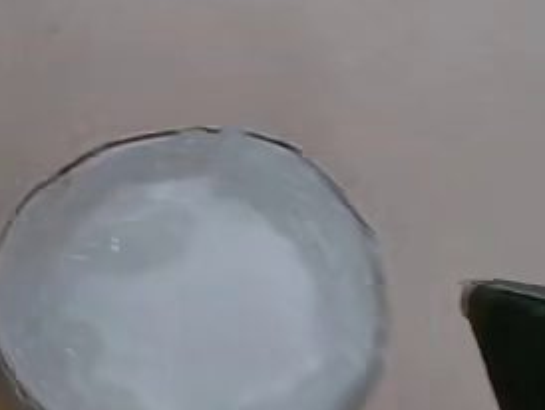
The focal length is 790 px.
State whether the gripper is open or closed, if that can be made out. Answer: It can't be made out for certain, as only one dark shape that may be part of a gripper is in view.
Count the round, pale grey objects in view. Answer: There is one.
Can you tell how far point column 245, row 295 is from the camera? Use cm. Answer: 9.3 cm
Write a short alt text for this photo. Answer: A round, pale grey object with a thin dark line along part of its rim sits on a plain pinkish-grey surface, with a dark object at the right edge.
